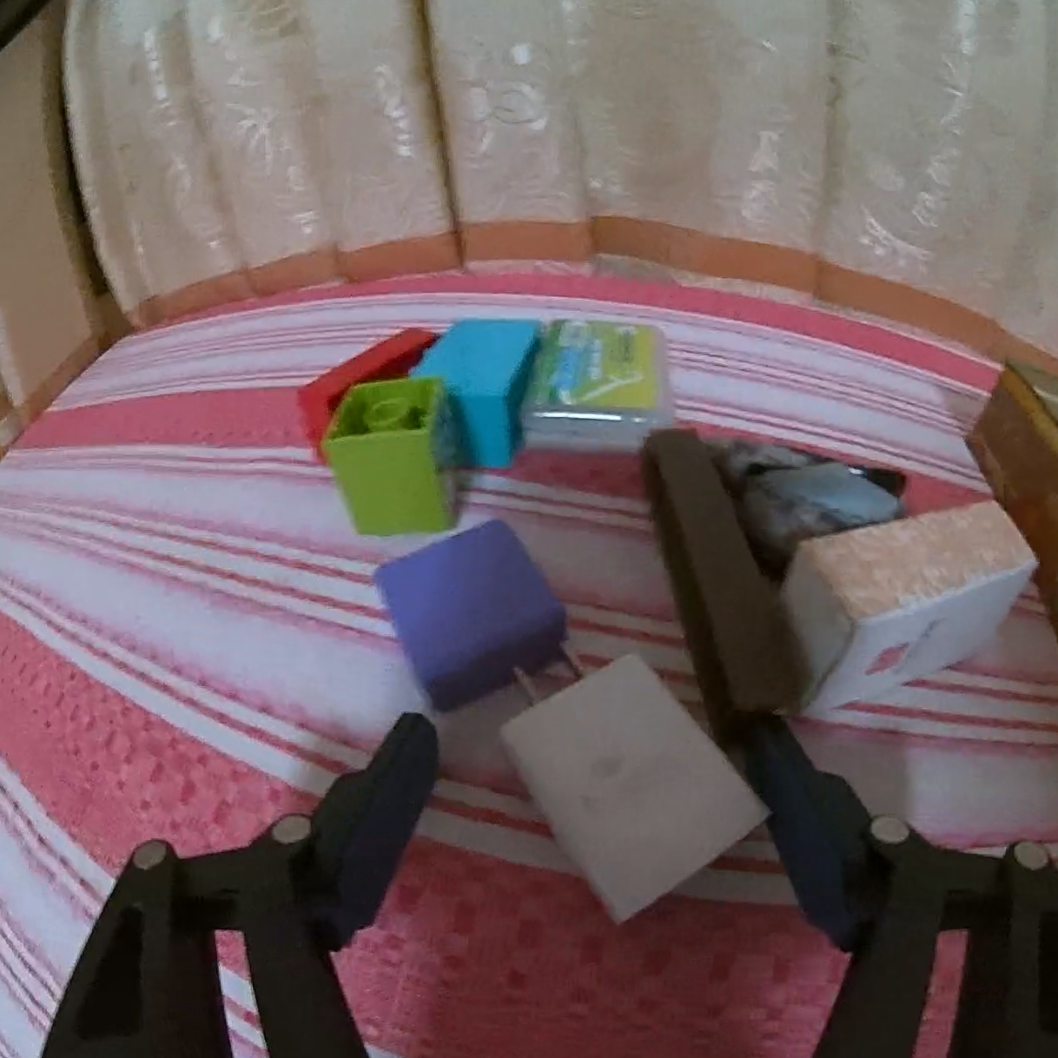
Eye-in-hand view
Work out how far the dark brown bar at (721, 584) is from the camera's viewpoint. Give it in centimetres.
The dark brown bar at (721, 584) sits about 12 cm away.
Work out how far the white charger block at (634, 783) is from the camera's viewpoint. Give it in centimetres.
The white charger block at (634, 783) sits about 10 cm away.
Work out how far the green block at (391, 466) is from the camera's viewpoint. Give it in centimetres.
The green block at (391, 466) sits about 14 cm away.
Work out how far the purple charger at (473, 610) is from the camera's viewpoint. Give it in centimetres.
The purple charger at (473, 610) sits about 12 cm away.
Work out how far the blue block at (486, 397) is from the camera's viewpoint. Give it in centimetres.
The blue block at (486, 397) sits about 16 cm away.
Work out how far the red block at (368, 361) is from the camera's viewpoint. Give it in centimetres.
The red block at (368, 361) sits about 18 cm away.
